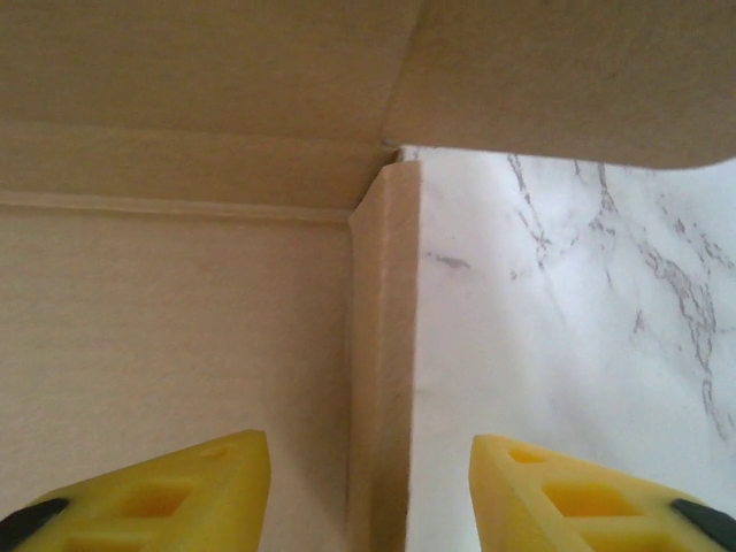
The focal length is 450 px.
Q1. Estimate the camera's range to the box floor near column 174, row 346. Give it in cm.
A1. 13.2 cm.

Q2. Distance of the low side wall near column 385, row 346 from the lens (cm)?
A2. 8.8 cm.

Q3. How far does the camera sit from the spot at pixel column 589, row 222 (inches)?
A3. 5.8 in.

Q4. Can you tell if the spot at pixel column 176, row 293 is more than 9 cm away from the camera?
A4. Yes.

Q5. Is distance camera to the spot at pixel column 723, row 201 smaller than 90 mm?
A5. No.

